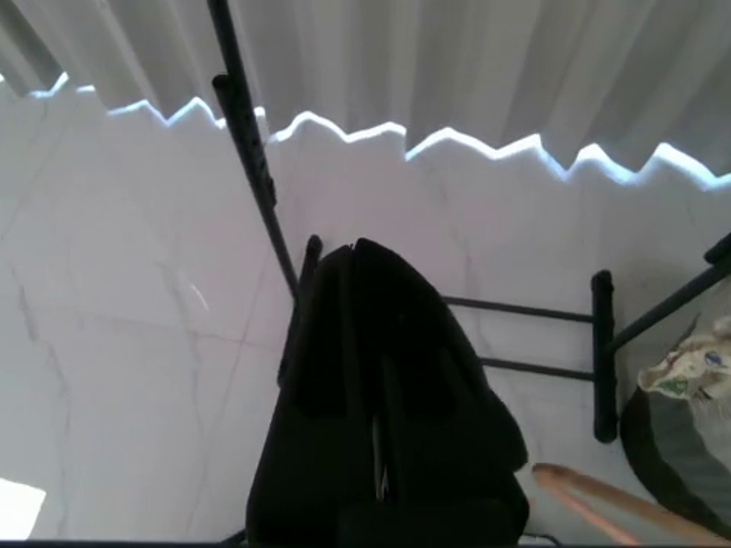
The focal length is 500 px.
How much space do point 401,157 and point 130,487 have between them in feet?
3.61

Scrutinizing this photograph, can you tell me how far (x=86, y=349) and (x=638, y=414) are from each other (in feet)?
4.12

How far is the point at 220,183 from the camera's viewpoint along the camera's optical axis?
1396 mm

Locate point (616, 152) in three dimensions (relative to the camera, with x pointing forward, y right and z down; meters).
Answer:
(1.400, 0.669, -0.326)

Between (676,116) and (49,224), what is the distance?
166.6 cm

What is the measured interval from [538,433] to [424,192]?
0.67 metres

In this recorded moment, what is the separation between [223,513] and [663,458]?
866 mm

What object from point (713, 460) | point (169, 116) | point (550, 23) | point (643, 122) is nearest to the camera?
point (713, 460)

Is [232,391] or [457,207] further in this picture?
[457,207]

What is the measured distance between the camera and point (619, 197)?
1.39m

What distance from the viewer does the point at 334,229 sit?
4.414 ft

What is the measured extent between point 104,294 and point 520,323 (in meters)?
1.07

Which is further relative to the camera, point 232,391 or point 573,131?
point 573,131

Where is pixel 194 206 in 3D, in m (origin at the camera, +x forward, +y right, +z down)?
(1.365, -0.487, -0.193)

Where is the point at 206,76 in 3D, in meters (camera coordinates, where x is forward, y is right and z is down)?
(1.367, -0.453, -0.563)

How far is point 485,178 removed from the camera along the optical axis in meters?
1.42

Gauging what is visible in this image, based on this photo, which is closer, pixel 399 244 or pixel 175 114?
pixel 399 244

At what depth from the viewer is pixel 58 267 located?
1.28 metres

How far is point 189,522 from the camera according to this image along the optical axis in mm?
1013

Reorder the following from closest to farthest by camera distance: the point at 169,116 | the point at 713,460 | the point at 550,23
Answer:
the point at 713,460
the point at 550,23
the point at 169,116

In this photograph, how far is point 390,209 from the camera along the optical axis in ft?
4.51

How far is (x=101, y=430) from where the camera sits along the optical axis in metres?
1.09

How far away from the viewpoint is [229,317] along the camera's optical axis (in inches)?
48.47
